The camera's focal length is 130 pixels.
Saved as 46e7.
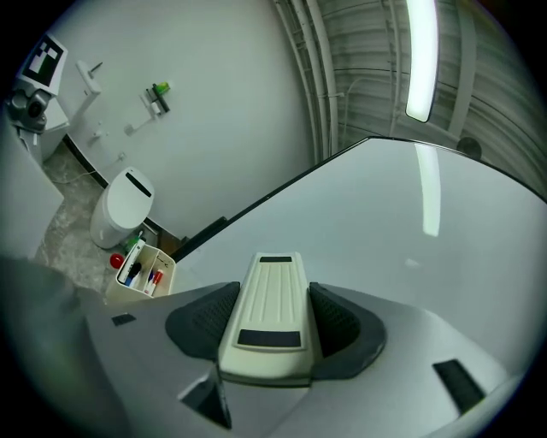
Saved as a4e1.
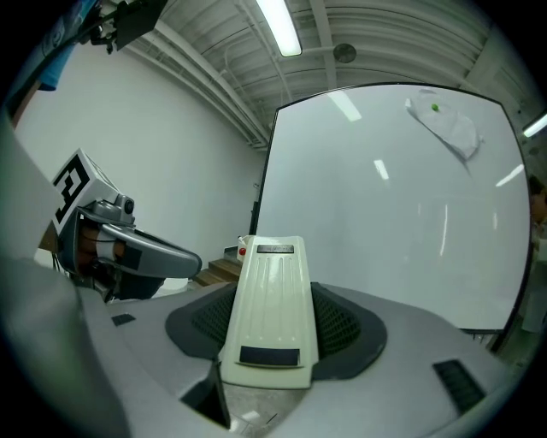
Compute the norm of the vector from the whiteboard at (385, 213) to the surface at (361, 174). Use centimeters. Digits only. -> 14.4
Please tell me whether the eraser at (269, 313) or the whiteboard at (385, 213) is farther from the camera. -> whiteboard
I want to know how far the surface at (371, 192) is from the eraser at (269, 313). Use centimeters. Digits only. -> 43.8
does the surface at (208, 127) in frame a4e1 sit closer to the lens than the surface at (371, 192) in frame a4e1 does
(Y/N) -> N
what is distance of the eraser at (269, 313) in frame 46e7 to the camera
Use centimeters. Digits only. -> 6.9
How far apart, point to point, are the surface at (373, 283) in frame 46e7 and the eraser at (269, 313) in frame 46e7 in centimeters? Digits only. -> 9.9
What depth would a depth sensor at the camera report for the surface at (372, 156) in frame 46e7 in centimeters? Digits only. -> 26.6
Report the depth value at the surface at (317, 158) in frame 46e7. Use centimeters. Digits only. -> 198.9
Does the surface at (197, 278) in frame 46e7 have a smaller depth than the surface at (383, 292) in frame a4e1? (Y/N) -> Y
